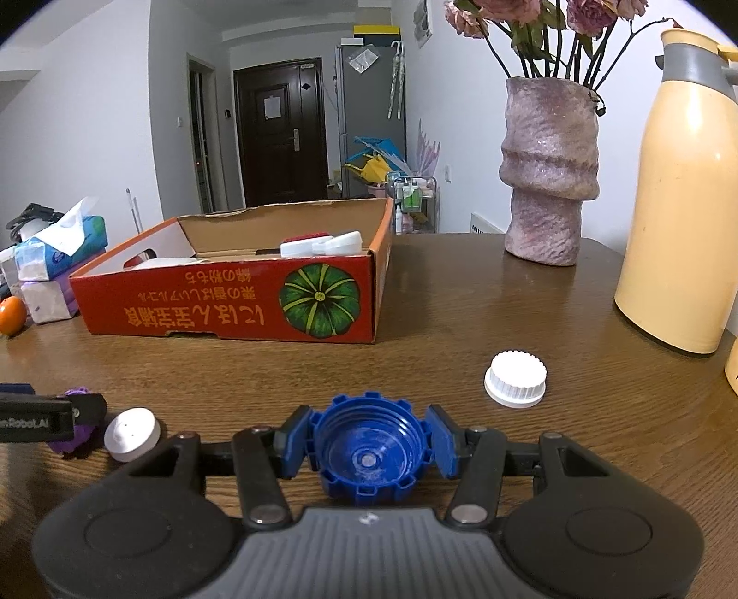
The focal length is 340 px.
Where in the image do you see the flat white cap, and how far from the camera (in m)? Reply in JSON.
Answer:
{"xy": [133, 433], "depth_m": 0.163}

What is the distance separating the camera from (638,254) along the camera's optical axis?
24.4 cm

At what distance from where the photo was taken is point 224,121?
3321mm

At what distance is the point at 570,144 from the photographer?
0.968 feet

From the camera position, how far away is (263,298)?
23.9cm

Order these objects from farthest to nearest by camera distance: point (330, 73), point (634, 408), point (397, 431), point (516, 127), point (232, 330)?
point (330, 73), point (516, 127), point (232, 330), point (634, 408), point (397, 431)

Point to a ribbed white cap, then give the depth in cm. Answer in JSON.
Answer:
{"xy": [515, 378], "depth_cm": 19.0}

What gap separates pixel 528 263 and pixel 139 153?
2.76 meters

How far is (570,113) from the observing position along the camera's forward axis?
27.6 cm

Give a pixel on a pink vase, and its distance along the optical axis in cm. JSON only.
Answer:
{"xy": [549, 175], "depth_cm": 32.2}

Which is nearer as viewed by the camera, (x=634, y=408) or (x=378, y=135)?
(x=634, y=408)

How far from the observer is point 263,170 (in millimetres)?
4022

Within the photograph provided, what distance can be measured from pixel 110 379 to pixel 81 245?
0.852ft

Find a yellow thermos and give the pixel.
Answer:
(678, 194)

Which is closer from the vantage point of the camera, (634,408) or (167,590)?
(167,590)

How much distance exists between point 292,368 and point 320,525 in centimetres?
18.6

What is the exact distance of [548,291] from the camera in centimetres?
32.7

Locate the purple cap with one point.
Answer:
[71, 446]

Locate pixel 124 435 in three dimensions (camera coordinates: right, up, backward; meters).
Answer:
(-0.149, -0.062, -0.162)

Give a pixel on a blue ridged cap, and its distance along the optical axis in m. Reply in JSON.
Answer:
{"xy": [369, 452], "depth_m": 0.132}

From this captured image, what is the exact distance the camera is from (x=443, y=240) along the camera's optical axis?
1.561 ft

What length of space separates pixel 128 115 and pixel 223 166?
174.1 centimetres

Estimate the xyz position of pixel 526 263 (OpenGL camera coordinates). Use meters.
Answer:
(0.196, 0.087, -0.396)
